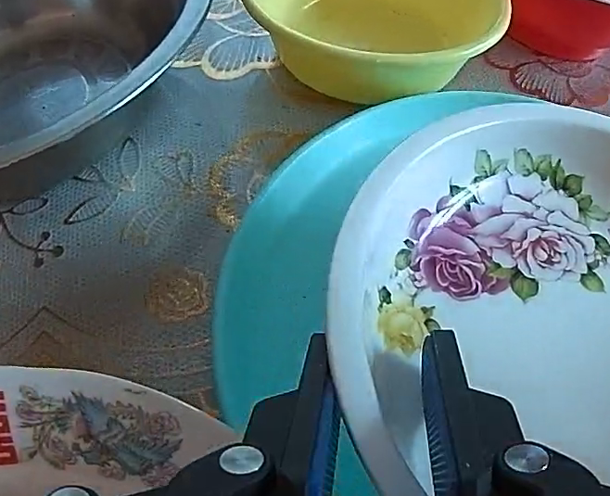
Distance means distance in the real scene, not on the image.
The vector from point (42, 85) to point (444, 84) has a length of 18 cm.
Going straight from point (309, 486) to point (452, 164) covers 10 cm.
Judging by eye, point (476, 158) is 15 cm from the camera.
